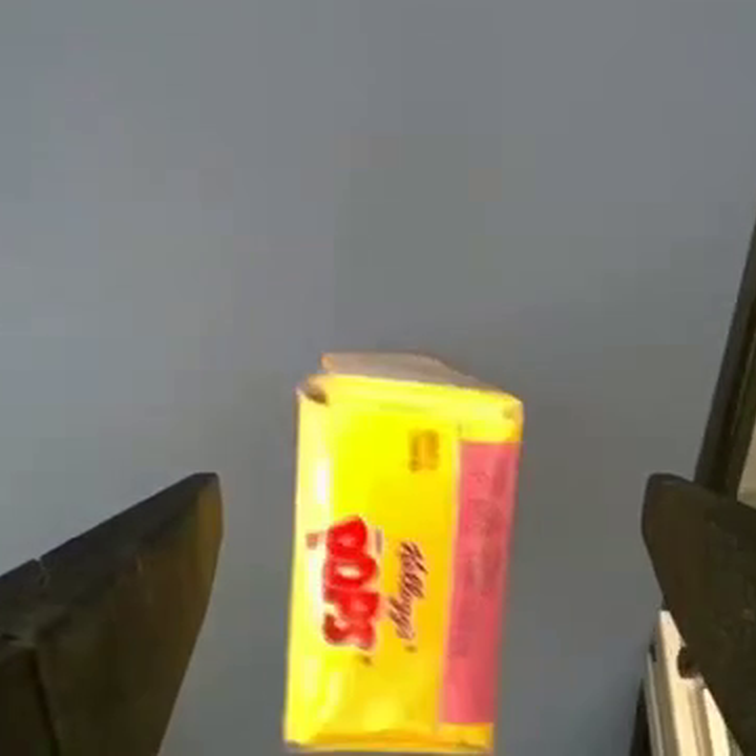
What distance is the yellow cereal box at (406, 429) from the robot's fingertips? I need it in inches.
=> Something like 0.9 inches.
